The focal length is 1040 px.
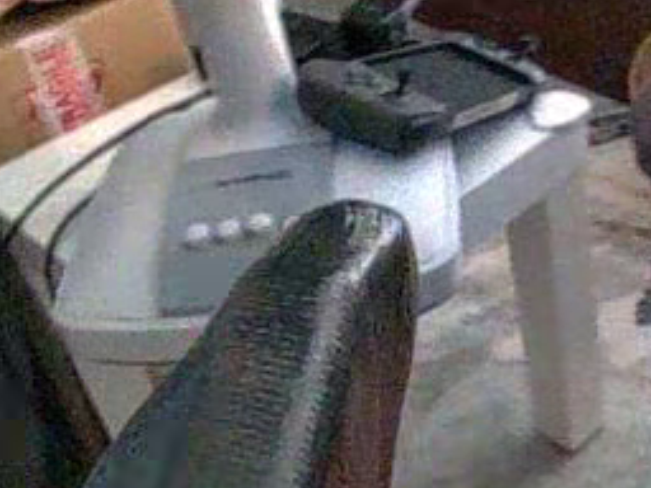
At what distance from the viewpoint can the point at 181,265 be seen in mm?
609

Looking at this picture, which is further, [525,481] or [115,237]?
[525,481]

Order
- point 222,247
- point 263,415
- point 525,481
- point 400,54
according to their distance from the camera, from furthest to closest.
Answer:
point 525,481, point 400,54, point 222,247, point 263,415

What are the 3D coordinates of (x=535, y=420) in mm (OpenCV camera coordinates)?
(190, 161, 926)

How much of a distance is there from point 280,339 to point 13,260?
0.79 metres

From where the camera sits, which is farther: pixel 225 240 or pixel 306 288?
pixel 225 240

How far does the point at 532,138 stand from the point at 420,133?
121 mm

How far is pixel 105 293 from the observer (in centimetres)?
62.2

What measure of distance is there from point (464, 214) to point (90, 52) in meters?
0.39

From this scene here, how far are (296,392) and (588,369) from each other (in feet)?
2.77

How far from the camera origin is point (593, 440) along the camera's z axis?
0.92m

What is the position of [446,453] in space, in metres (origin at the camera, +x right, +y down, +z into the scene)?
(0.111, 0.192, 0.951)

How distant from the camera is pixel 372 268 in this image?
0.277ft

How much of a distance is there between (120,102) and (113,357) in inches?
14.76

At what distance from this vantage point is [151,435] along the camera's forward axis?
0.07 m

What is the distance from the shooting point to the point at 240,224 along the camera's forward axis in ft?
2.02

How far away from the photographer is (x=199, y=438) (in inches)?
2.58

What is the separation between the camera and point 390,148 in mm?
649

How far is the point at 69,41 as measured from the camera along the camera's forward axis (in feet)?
2.93

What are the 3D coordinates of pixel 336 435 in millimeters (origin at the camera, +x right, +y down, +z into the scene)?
(1, 12, 67)

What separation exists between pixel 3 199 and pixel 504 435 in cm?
47.2

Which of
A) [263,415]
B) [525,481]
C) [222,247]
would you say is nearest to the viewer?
[263,415]

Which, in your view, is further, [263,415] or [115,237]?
[115,237]
